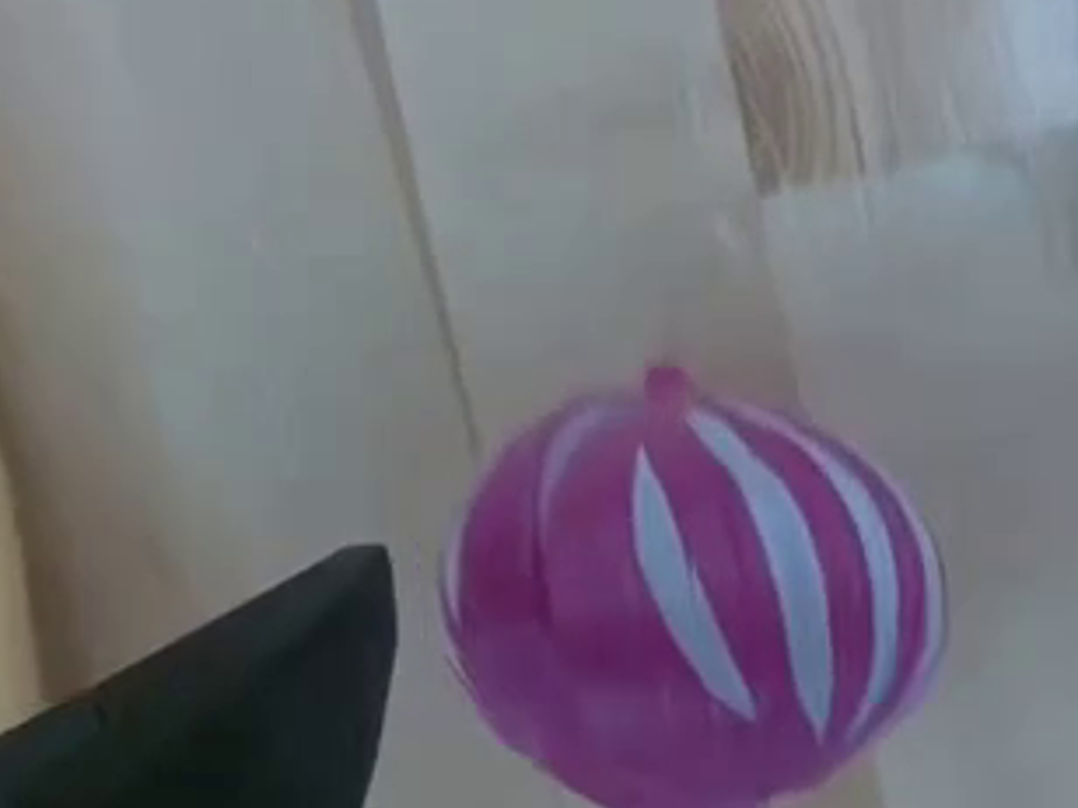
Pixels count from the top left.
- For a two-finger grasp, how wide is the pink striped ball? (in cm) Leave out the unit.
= 4.7
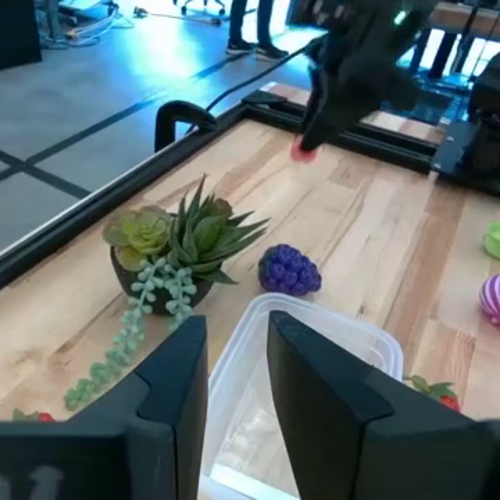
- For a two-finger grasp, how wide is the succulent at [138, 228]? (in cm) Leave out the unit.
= 5.5
